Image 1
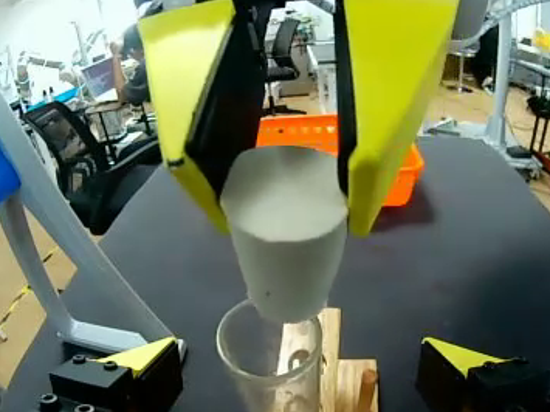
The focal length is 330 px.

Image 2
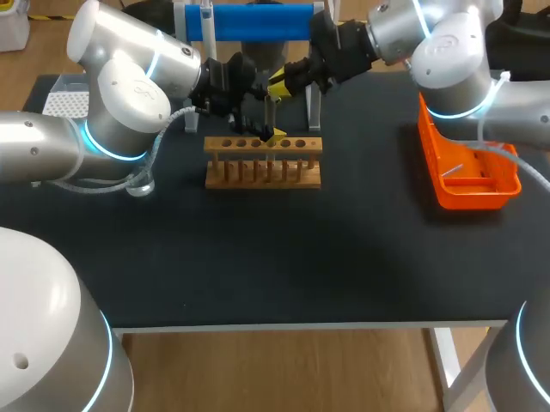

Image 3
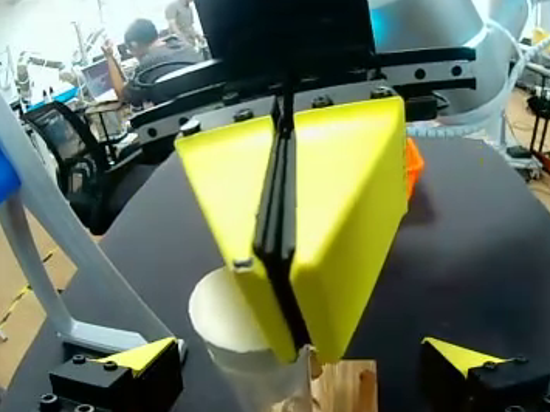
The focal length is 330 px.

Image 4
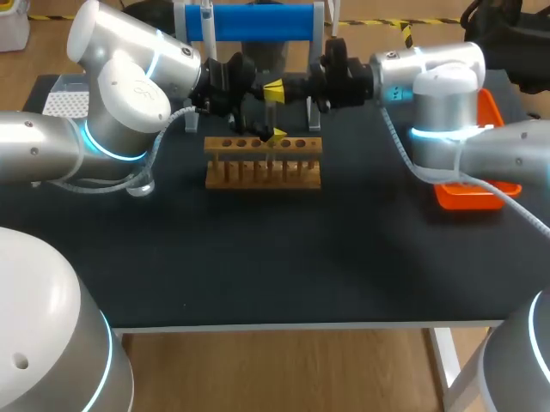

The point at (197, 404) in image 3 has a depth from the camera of 0.240 meters.
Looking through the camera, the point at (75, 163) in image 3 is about 1.147 meters away.
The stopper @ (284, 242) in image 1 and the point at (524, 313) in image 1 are 0.335 meters apart.
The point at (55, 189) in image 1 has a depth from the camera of 0.191 meters.
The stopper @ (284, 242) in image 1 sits 0.061 meters from the camera.
